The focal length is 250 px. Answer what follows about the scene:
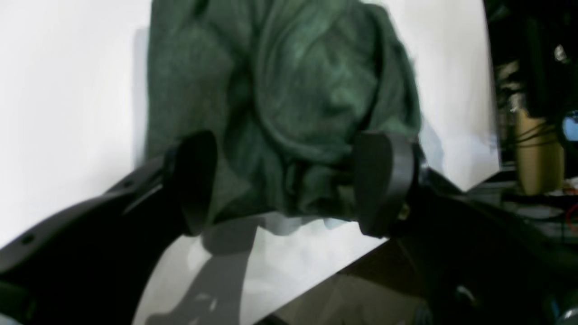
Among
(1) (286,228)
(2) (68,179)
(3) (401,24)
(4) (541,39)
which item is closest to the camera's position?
(2) (68,179)

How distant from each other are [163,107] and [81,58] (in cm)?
4.4

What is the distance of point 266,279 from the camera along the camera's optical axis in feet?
0.555

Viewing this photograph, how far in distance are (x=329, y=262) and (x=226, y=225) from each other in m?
0.102

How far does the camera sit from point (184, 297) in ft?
0.446

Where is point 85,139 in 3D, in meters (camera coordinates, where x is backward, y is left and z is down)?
(-0.113, 0.097, -0.012)

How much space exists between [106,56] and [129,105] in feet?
0.082

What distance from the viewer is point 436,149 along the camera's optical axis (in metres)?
0.358

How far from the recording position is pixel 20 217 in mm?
98

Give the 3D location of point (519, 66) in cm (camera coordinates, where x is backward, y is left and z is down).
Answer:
(-58.6, -54.6, -23.9)

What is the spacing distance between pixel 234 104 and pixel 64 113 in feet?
0.247

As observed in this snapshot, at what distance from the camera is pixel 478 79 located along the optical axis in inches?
20.53

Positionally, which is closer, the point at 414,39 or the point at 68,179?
the point at 68,179

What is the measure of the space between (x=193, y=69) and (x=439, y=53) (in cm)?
41.1

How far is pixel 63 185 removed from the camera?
10.8cm

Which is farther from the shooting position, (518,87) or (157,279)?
(518,87)

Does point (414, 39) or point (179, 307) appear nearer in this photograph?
point (179, 307)

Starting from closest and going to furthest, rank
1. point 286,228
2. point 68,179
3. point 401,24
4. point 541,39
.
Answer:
point 68,179, point 286,228, point 401,24, point 541,39

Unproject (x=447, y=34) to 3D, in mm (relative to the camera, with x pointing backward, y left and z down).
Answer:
(-420, -266, -226)

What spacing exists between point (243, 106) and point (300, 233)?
107 mm

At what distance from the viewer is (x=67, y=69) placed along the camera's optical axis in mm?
110

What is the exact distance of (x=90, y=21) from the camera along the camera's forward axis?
11.6 cm

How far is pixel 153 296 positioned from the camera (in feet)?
0.417
